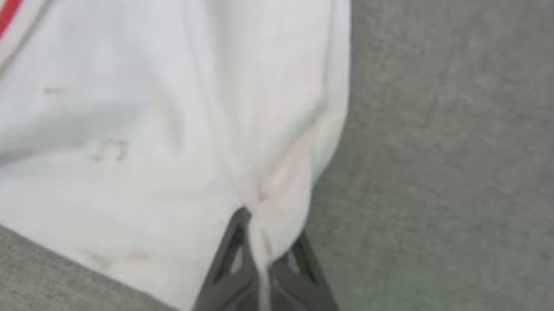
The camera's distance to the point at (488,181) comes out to 12.1 centimetres.
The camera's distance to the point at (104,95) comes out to 11.1 centimetres.
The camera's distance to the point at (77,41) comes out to 11.3 centimetres.
